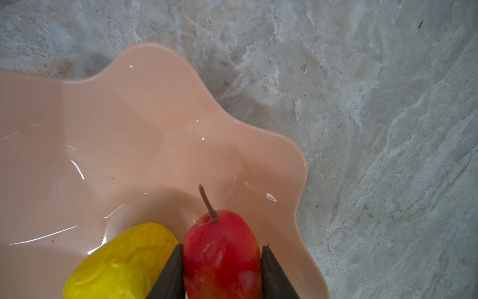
Operator: At which pixel can you see the salmon-pink fruit bowl, and how far away, in centimetres? Answer in JSON.
Robot: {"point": [129, 116], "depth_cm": 12}
Operator: Point to the red mango. Answer in JSON.
Robot: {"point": [219, 233]}
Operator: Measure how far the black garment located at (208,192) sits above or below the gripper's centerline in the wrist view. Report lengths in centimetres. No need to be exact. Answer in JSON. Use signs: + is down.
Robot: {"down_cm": null}
Operator: Determine the lateral and vertical displacement of the end effector required to align it with the bumpy yellow citrus located at (124,261) in the end effector's frame. Report lengths in centimetres. No need to be exact. Answer in JSON. Positive means right and down.
Robot: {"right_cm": -6, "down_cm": 0}
